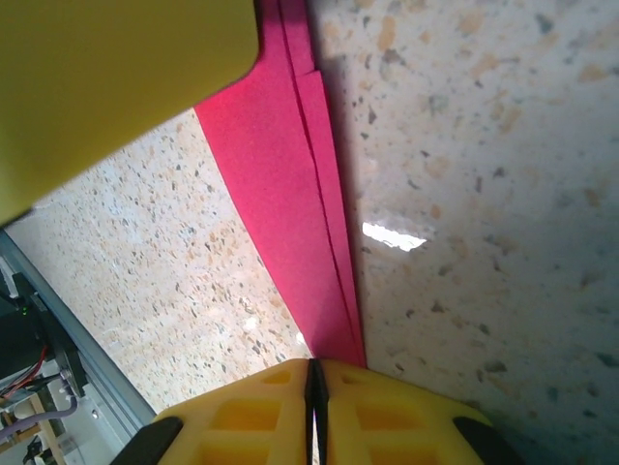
The lateral and vertical move bringing the gripper in line with the paper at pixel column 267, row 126 is 0.4 inches to the left and 2.3 inches up.
The remaining forward travel before the fingers are even with the paper is 0.3 inches.
